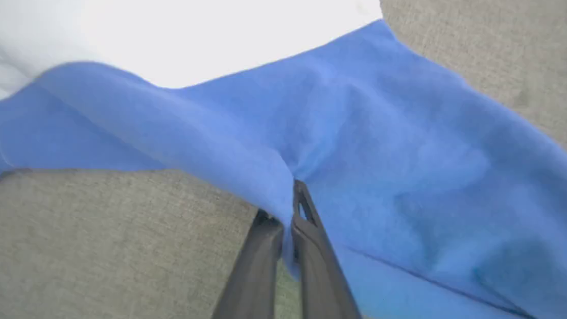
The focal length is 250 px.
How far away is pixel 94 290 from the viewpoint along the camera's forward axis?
93 mm

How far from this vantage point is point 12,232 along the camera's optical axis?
0.303 ft

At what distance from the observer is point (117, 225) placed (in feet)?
0.32

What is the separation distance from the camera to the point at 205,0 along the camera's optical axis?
0.362ft

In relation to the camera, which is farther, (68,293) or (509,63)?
(509,63)

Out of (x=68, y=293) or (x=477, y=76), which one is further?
(x=477, y=76)

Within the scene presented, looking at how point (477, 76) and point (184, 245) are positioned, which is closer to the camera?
point (184, 245)

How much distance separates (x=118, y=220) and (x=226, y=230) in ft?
0.14

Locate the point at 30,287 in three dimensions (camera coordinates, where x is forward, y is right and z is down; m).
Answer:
(0.091, -0.100, 0.051)

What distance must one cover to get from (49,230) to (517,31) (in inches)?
9.12

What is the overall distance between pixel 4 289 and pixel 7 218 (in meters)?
0.03

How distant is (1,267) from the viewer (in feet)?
0.30

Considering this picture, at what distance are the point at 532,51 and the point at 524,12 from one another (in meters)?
0.02

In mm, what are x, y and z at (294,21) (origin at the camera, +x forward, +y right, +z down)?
(115, 5, -63)

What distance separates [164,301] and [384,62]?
0.448 feet

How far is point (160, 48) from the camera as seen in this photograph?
0.11m

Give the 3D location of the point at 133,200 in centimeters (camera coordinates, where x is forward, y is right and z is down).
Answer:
(9.9, -6.0, 1.7)

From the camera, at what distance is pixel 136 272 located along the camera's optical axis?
96 mm

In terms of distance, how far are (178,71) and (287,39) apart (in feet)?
0.17

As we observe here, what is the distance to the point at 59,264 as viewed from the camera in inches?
3.68

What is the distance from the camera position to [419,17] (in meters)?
0.12
